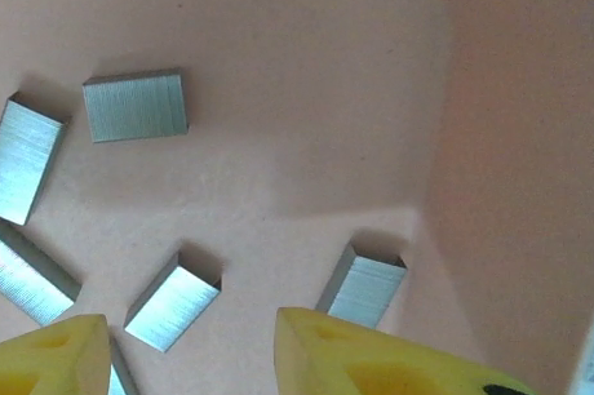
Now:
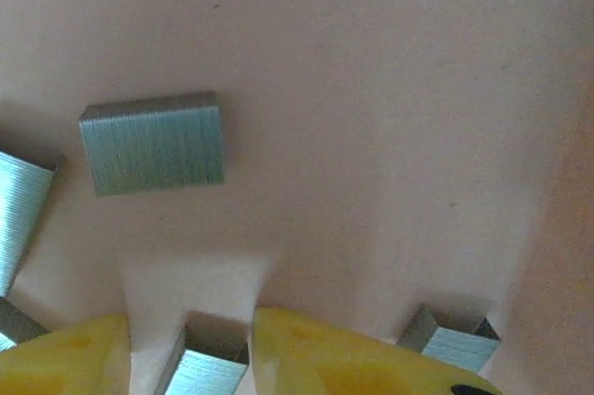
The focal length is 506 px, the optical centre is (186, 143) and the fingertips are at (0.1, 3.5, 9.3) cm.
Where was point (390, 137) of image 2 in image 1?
[310, 103]
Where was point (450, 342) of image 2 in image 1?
[368, 270]
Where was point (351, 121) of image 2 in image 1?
[281, 91]
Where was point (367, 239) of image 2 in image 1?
[301, 183]
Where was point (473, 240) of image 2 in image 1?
[380, 186]
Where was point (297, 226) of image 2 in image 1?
[246, 171]
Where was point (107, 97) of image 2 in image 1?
[103, 70]
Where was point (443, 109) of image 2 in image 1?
[347, 83]
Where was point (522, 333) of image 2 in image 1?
[421, 261]
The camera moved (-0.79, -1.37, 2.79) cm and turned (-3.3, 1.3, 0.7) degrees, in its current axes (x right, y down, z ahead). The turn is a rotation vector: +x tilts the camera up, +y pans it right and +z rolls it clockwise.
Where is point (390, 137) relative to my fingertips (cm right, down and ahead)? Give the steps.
In image 1: (310, 103)
Lens distortion: small
Without the rotation = (310, 103) rotated by (3.3, -1.3, -0.7) degrees = (298, 72)
Parallax in x = 298 - 390 = -92 px
Pixels from centre = 298 - 186 = 112 px
Depth = (focal length * move right - pixels from centre * move ahead) / parallax = (506 * (-0.79) - 112 * 2.79) / (-92) = (-399.74 - 312.48) / (-92) = -712.22 / (-92) = 7.7 cm
Right of the camera = (x - centre x) * depth / focal length = (390 - 186) * 7.7 / 506 = 3.1 cm
Down from the camera = (y - centre y) * depth / focal length = (137 - 143) * 7.7 / 506 = -0.1 cm
From the fingertips = (right, down, depth) - fingertips = (3.1, -0.1, 7.7) - (0.1, 3.5, 9.3) = (3.0, -3.6, -1.6) cm
Between the fingers? no
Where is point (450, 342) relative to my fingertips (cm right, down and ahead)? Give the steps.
In image 1: (368, 270)
Lens distortion: small
Without the rotation = (368, 270) rotated by (3.3, -1.3, -0.7) degrees = (354, 236)
Parallax in y = 236 - 342 = -106 px
Pixels from centre = 236 - 143 = 93 px
Depth = (focal length * move down - pixels from centre * move ahead) / parallax = (506 * (-1.37) - 93 * 2.79) / (-106) = (-693.22 - 259.47) / (-106) = -952.69 / (-106) = 9.0 cm
Right of the camera = (x - centre x) * depth / focal length = (450 - 186) * 9.0 / 506 = 4.7 cm
Down from the camera = (y - centre y) * depth / focal length = (342 - 143) * 9.0 / 506 = 3.5 cm
From the fingertips = (right, down, depth) - fingertips = (4.7, 3.5, 9.0) - (0.1, 3.5, 9.3) = (4.6, 0.0, -0.3) cm
Between the fingers? maybe
